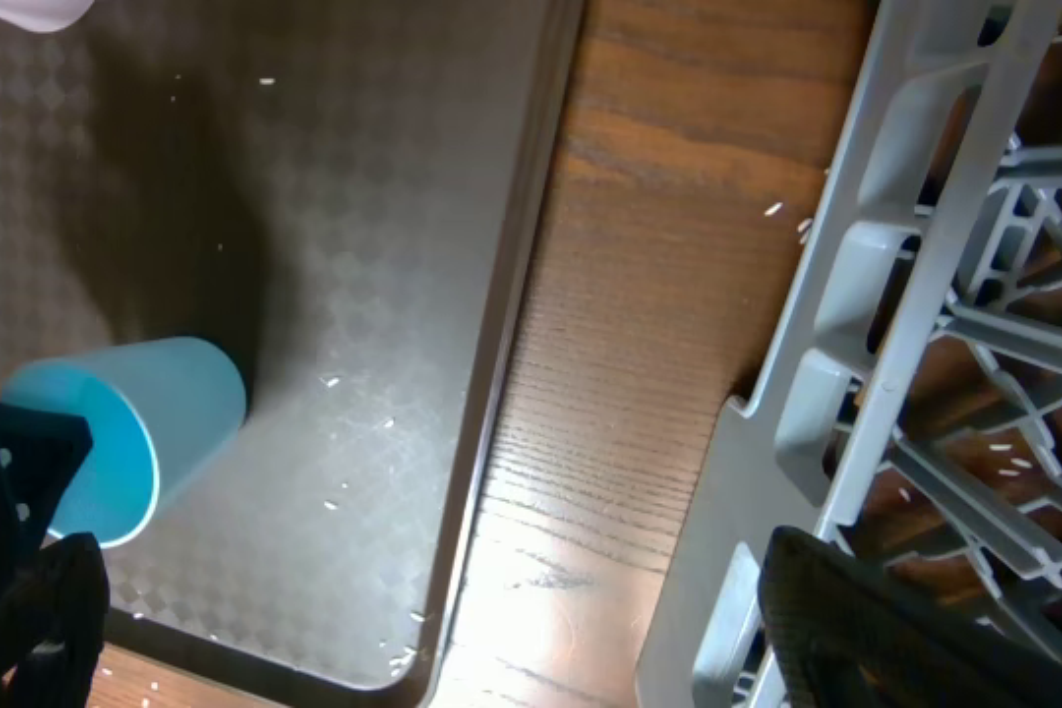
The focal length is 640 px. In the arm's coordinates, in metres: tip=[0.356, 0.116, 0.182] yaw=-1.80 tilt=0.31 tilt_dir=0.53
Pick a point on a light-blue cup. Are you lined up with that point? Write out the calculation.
Light-blue cup: pixel (156, 392)
Where the gripper would land: (534, 341)
Error right in the image ≈ -0.141 m
Error up in the image ≈ -0.015 m
Image right, in the arm's axes = (cos(yaw), sin(yaw)) = (cos(-1.80), sin(-1.80)) = (-0.227, -0.974)
Image up, in the arm's axes = (-sin(yaw), cos(yaw)) = (0.974, -0.227)
Move = error right × image right + error up × image up = -0.141 × (-0.227, -0.974) + (-0.015) × (0.974, -0.227) = (0.017, 0.141) m
Target = tip + move = (0.356, 0.116) + (0.017, 0.141) = (0.373, 0.257) m
Distance to move = √(0.017² + 0.141²) = 0.142 m
Lined up (within 0.02 m)? 0.142 ≥ 0.02, so no
